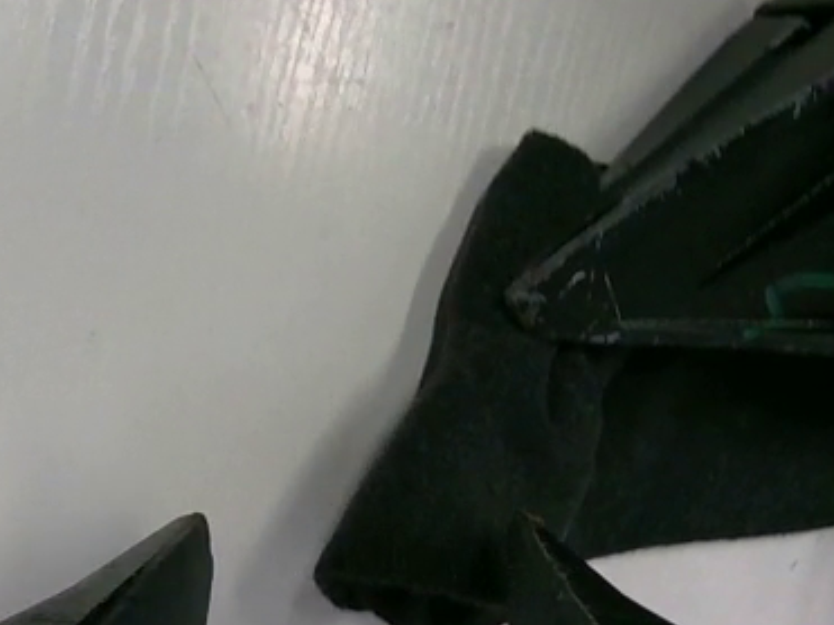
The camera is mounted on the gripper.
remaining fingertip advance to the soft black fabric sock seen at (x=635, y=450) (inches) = 1.8
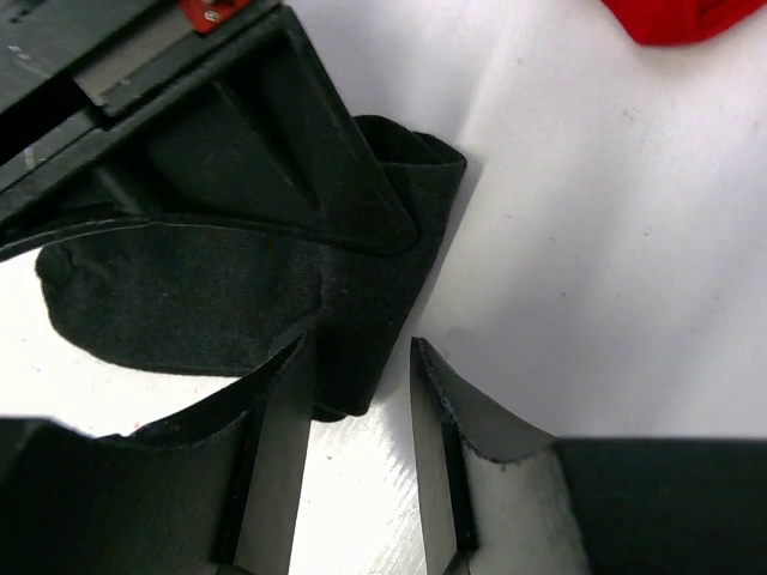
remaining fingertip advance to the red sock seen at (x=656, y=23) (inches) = 3.1
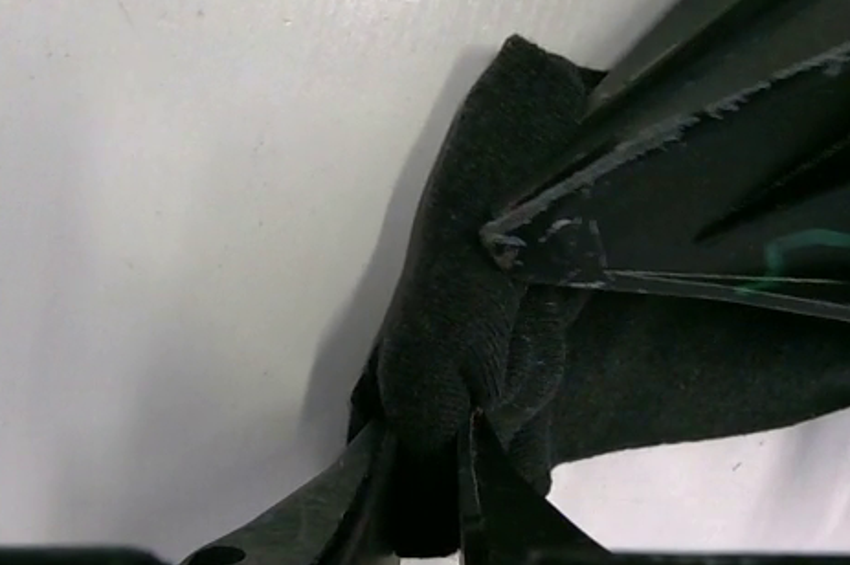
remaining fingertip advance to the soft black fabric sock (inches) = 0.6
